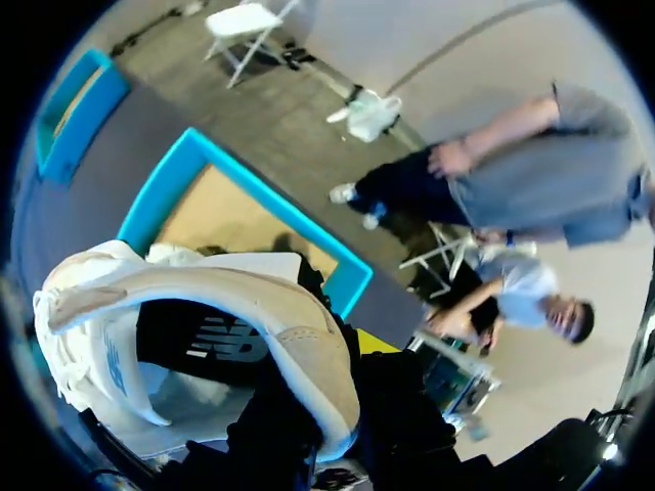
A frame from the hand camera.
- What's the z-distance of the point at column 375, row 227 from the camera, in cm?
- Somewhere near 136.7 cm.
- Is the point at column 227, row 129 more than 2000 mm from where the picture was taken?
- no
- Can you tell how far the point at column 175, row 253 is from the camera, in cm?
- Approximately 28.8 cm.
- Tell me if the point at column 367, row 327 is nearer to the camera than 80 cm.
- yes
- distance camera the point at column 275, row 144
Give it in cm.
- I'd estimate 110.9 cm.
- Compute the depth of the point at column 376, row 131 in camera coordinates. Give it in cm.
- Approximately 124.5 cm.
